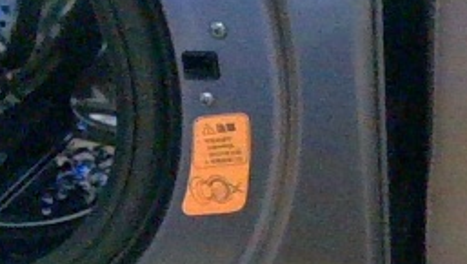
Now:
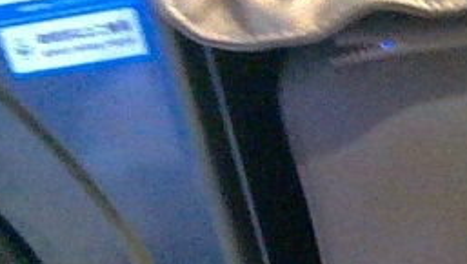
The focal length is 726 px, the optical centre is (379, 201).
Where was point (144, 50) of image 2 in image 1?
out of view
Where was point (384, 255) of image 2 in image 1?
out of view
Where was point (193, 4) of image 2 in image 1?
out of view
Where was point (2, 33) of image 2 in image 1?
out of view
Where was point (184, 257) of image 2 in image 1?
out of view
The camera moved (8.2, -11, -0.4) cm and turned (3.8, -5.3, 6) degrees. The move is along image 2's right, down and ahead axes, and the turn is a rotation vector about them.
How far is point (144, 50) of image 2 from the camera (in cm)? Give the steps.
In image 1: out of view, so can't triangulate
Depth ~ 29.6 cm
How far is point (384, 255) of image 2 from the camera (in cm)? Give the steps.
In image 1: out of view, so can't triangulate
Depth ~ 35.7 cm
